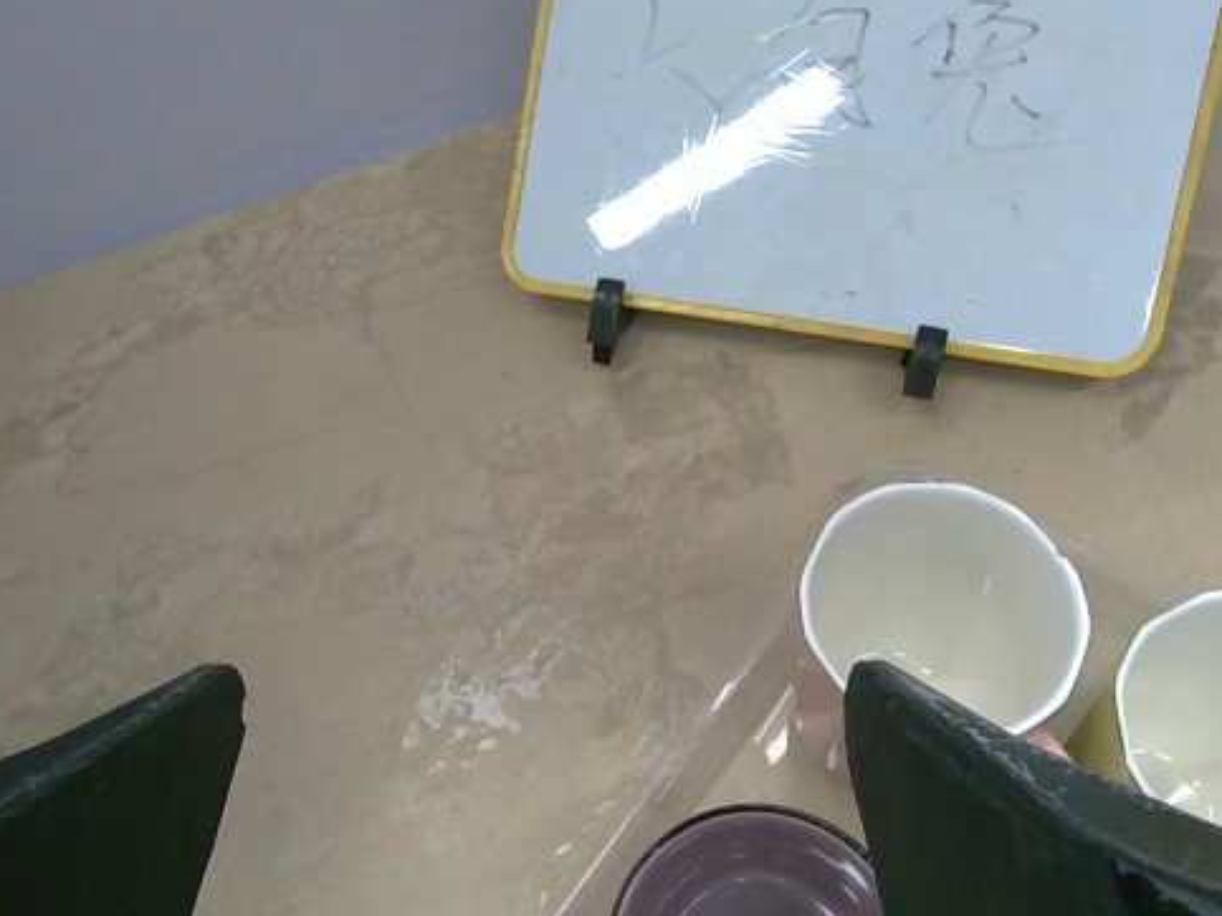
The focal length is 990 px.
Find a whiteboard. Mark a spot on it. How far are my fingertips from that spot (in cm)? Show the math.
Where the fingertips would meet: pixel (540, 688), depth ~ 14.8 cm
Whiteboard: pixel (861, 122), depth ~ 43.8 cm
Forward = object depth - fingertip depth = 43.8 - 14.8 = 29.0 cm
Right of the fingertips ~ 12.7 cm
Down from the fingertips ~ -20.3 cm
Total distance = sqrt(forward**2 + right**2 + down**2) = sqrt(29.0**2 + 12.7**2 + (-20.3)**2) = 37.6 cm
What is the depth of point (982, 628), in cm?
32.5
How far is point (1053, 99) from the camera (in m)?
0.418
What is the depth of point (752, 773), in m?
0.382
